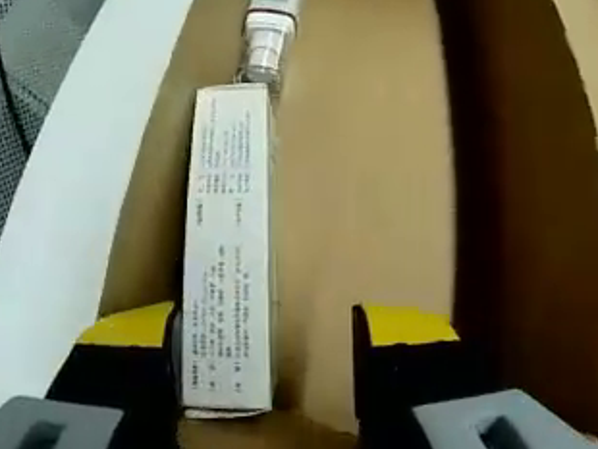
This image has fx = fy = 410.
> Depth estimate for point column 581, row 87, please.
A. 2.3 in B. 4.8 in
B
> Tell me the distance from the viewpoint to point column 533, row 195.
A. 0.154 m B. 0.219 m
A
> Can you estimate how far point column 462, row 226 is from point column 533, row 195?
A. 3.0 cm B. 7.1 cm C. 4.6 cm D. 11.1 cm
C
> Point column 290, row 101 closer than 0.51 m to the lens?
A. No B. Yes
B
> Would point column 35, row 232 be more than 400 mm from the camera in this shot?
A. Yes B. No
B
